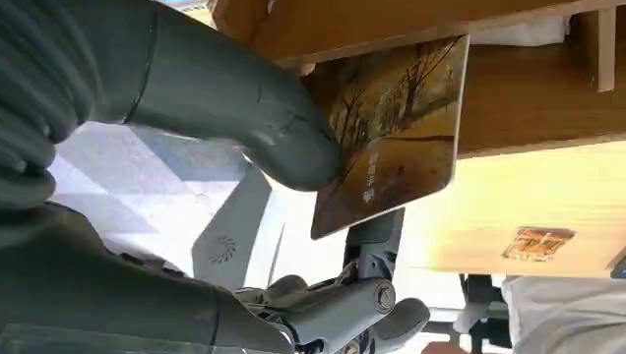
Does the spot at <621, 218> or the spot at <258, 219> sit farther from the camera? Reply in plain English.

Comparing the spot at <258, 219> and the spot at <621, 218>, the more distant object is the spot at <258, 219>.

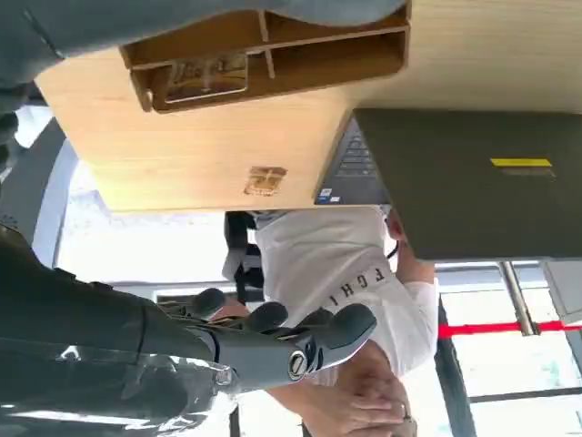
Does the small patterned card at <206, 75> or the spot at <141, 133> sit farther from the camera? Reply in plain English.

Comparing the spot at <141, 133> and the small patterned card at <206, 75>, the more distant object is the spot at <141, 133>.

